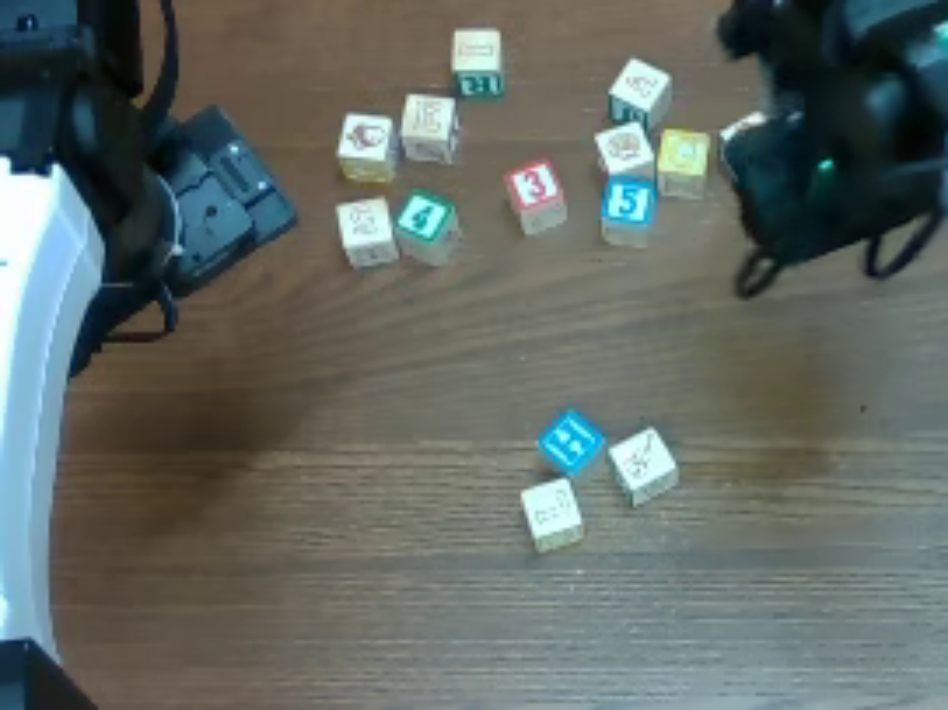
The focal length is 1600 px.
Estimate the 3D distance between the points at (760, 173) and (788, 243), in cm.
3.5
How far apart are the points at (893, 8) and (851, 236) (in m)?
0.14
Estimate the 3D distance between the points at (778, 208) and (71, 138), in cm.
32.6
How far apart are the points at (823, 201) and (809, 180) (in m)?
0.01
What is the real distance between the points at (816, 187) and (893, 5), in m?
0.11
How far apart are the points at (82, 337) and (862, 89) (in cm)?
36.7
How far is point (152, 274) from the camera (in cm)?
70.0
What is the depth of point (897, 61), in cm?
58.2
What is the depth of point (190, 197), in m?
0.72
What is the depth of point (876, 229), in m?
0.76
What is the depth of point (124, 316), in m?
0.72
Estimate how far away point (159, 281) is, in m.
0.71
